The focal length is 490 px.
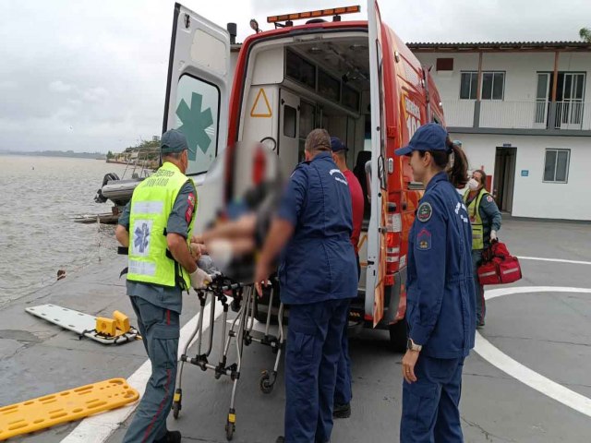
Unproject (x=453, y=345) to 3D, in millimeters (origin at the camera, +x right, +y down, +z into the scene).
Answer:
(779, 611, 2389)

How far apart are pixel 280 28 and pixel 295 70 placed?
64 cm

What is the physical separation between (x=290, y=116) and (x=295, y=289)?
10.2 feet

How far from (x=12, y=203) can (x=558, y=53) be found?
2888 cm

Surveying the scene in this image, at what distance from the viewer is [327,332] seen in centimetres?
310

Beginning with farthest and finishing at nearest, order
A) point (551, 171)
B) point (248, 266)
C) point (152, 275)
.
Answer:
point (551, 171) > point (152, 275) > point (248, 266)

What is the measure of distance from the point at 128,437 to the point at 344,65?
4.86 metres

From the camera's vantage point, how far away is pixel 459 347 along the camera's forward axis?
2410mm

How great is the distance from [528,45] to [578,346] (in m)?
17.3

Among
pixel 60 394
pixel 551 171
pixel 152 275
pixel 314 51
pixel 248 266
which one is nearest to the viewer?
pixel 248 266

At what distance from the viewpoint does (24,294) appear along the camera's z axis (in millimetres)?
6668

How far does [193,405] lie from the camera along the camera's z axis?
370 cm

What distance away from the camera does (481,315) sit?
5824mm

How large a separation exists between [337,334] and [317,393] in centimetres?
40

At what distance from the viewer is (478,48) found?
1950cm

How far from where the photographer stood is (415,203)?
456 cm

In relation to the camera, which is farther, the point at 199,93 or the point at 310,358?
the point at 199,93

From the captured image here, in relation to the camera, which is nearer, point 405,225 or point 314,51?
point 405,225

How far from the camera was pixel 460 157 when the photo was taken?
2.64m

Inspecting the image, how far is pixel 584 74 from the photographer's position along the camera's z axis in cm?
2050

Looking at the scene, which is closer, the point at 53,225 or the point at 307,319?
the point at 307,319

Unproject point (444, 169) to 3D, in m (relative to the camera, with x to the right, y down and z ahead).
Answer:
(0.79, -0.28, 2.58)

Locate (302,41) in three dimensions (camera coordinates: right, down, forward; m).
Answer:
(0.06, -1.68, 4.54)
